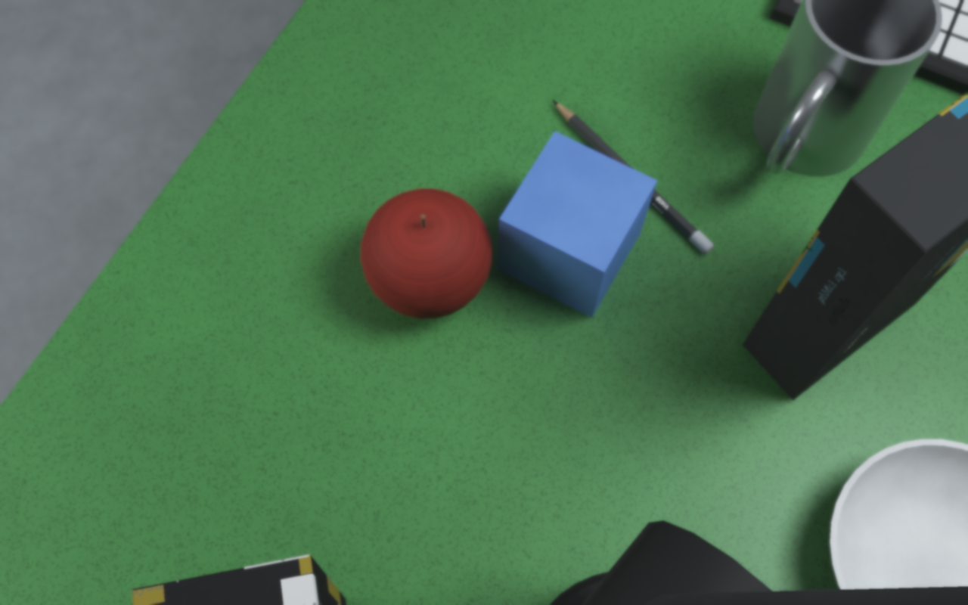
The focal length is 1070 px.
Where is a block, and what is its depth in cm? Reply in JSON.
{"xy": [573, 223], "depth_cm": 54.9}
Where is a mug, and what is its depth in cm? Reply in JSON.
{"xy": [840, 80], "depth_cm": 54.8}
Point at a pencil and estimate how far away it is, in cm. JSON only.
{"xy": [657, 197], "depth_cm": 61.6}
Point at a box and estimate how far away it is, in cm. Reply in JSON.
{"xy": [870, 255], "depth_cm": 43.8}
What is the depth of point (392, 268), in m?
0.54
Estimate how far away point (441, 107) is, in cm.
64.8
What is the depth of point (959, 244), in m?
0.47
